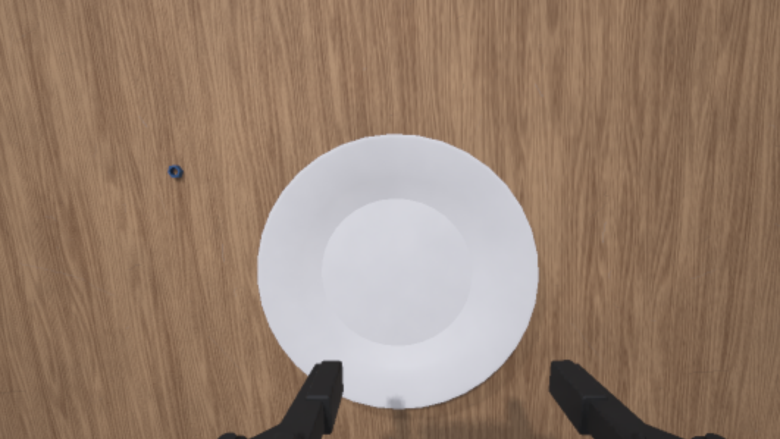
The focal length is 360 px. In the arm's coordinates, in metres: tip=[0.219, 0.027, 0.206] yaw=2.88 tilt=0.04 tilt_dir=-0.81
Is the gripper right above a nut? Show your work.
Nut: pixel (172, 173)
Where the gripper would land: (428, 277)
Gap right in the picture ≈ -0.213 m
Gap up in the picture ≈ 0.088 m
Picture right, in the arm's axes = (cos(yaw), sin(yaw)) = (cos(2.88), sin(2.88)) = (-0.966, 0.259)
Picture up, in the arm's axes = (-sin(yaw), cos(yaw)) = (-0.259, -0.966)
Move = gap right × picture right + gap up × picture up = -0.213 × (-0.966, 0.259) + 0.088 × (-0.259, -0.966) = (0.183, -0.140) m
Target = tip + move = (0.219, 0.027) + (0.183, -0.140) = (0.402, -0.113) m
Length of the move = √(0.183² + (-0.140)²) = 0.230 m
Lined up (within 0.02 m)? 0.230 ≥ 0.02, so no
